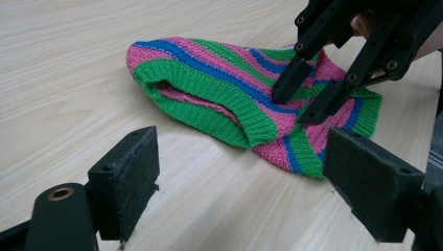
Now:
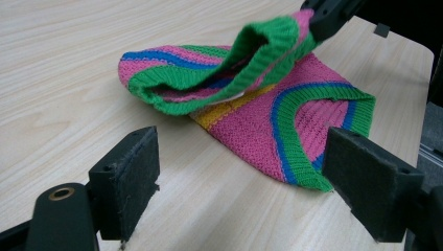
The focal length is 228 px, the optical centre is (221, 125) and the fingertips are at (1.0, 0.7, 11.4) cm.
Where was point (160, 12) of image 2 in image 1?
[176, 11]
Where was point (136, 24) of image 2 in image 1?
[153, 22]
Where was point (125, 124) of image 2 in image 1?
[143, 115]
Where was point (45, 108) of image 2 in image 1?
[69, 97]
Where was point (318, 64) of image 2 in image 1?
[326, 62]
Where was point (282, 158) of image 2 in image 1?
[288, 148]
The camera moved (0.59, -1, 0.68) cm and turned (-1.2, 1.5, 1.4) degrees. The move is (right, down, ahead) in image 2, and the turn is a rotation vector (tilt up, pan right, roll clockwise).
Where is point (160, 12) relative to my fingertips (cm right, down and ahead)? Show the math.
Same point in image 1: (176, 11)
Lens distortion: small
Corrected for the turn = (176, 11) rotated by (1.2, -1.5, -1.4) degrees = (166, 6)
Disparity in x = 166 - 160 = 6 px, too small to triangulate
Depth: about 29.3 cm
Right of the camera: about -8.0 cm
Down from the camera: about -14.8 cm
Offset = (right, down, depth) - fingertips = (-8.0, -14.8, 29.3) - (1.0, 0.7, 11.4) = (-9.0, -15.5, 17.9) cm
Would the fingertips close on that exact spot? no
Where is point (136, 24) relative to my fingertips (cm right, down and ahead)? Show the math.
Same point in image 1: (153, 22)
Lens distortion: small
Corrected for the turn = (153, 22) rotated by (1.2, -1.5, -1.4) degrees = (143, 17)
Disparity in x = 143 - 136 = 7 px, too small to triangulate
Depth: about 26.6 cm
Right of the camera: about -10.1 cm
Down from the camera: about -11.9 cm
Offset = (right, down, depth) - fingertips = (-10.1, -11.9, 26.6) - (1.0, 0.7, 11.4) = (-11.1, -12.6, 15.2) cm
Would the fingertips close on that exact spot? no
